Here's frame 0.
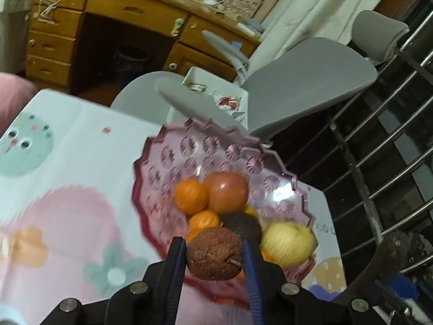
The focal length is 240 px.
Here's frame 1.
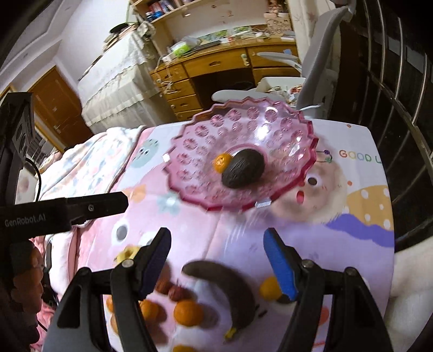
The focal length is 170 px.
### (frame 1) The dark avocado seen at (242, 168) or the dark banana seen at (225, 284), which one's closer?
The dark banana

